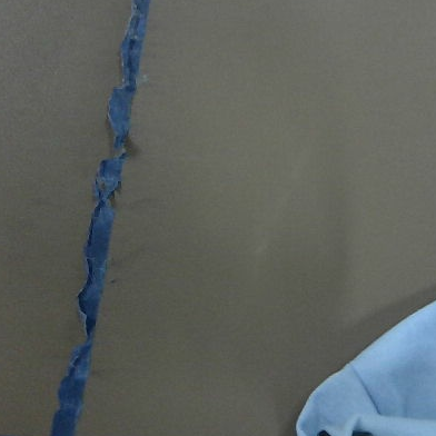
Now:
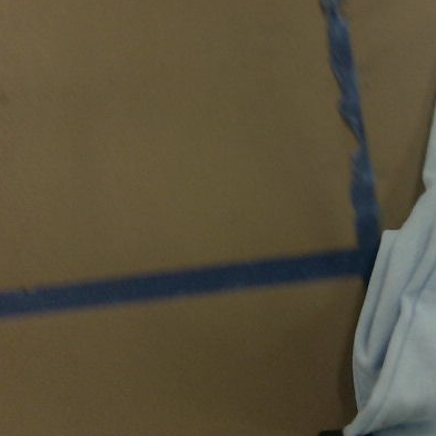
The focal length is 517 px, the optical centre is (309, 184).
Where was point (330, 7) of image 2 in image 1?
[102, 191]
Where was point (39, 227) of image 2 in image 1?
out of view
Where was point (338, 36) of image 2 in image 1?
[101, 223]
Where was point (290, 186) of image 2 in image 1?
[10, 368]
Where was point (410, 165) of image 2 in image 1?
[126, 373]
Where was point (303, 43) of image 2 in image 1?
[66, 223]
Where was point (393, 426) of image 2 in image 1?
out of view
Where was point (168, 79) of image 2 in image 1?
out of view
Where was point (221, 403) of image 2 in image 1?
out of view
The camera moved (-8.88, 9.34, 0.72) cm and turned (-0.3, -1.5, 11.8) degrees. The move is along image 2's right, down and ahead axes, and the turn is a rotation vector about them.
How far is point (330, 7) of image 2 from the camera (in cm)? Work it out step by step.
In image 1: (102, 191)
Lens distortion: small
Corrected for the turn = (102, 191) rotated by (0.3, 1.5, -11.8) degrees = (123, 229)
Parallax in y = 229 - 7 = 222 px
Pixels from centre = 229 - 184 = 45 px
Depth = (focal length * move down - pixels from centre * move ahead) / parallax = (517 * 9.34 - 45 * 0.72) / 222 = (4828.78 - 32.4) / 222 = 4796.38 / 222 = 21.6 cm
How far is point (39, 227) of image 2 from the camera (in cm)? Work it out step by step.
In image 1: out of view, so can't triangulate
Estimated depth ≈ 20.6 cm
